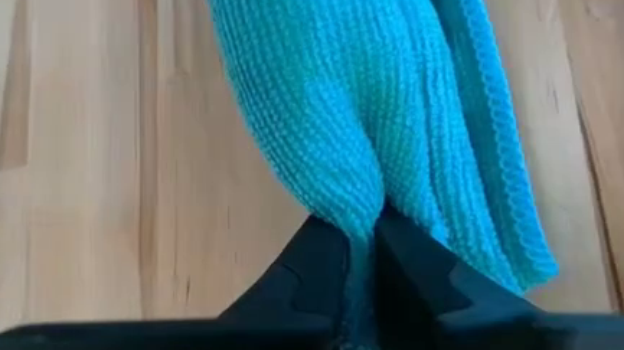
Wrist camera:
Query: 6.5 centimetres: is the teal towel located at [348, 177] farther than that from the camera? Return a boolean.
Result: True
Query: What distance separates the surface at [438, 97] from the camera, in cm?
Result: Looks like 10.0 centimetres.
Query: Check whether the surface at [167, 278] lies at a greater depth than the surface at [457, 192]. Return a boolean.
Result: True
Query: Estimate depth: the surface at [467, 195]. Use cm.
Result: Roughly 9.7 centimetres.
